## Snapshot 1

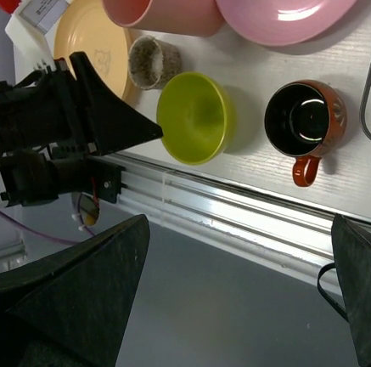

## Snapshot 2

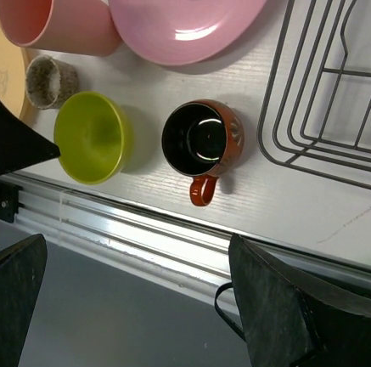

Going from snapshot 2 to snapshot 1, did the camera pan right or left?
Left

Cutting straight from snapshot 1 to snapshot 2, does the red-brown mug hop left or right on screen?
Left

